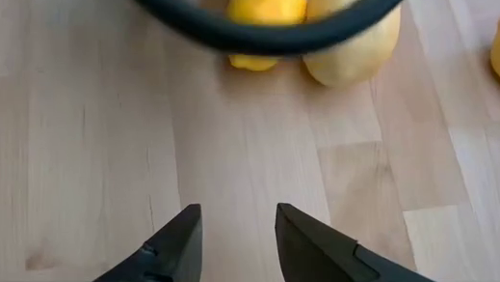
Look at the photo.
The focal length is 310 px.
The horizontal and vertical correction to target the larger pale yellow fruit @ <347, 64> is 2.8 inches to the right and 1.9 inches up.
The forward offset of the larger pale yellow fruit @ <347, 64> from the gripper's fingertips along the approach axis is 3.8 inches.
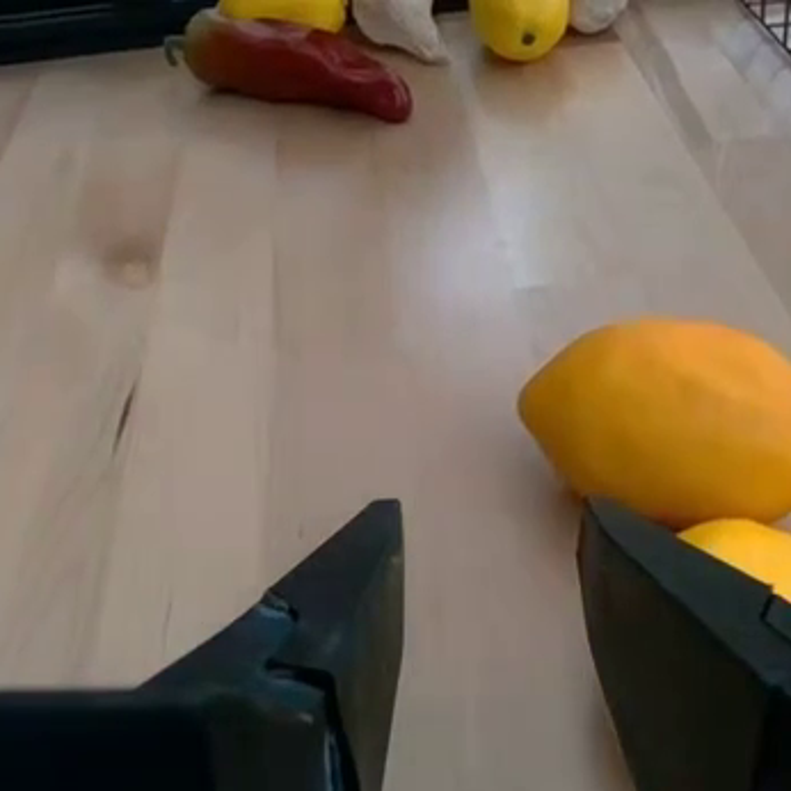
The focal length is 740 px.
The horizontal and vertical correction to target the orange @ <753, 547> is 2.5 inches to the right and 1.2 inches down.
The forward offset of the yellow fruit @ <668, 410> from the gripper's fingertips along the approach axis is 3.0 inches.
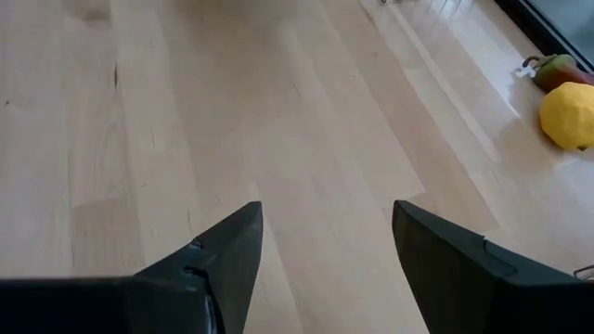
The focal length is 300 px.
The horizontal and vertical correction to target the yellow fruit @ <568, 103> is 9.6 inches to the right and 0.5 inches up.
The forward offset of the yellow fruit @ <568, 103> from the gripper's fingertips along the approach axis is 7.4 inches.
